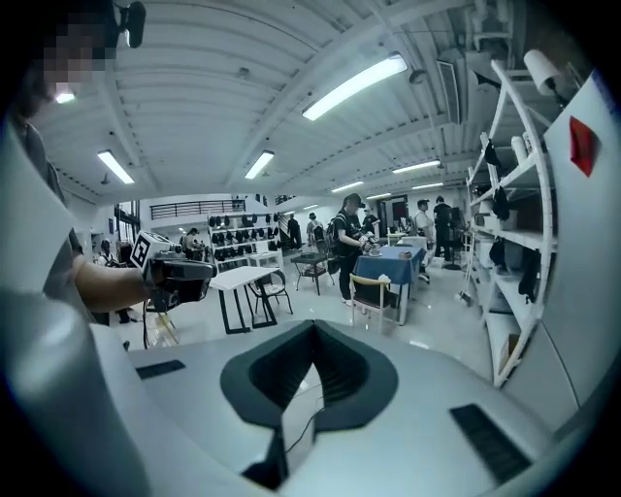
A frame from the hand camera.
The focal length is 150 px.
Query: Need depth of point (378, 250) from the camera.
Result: Approximately 1.61 m
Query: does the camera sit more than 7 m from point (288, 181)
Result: No
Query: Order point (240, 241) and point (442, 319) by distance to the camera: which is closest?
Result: Point (442, 319)
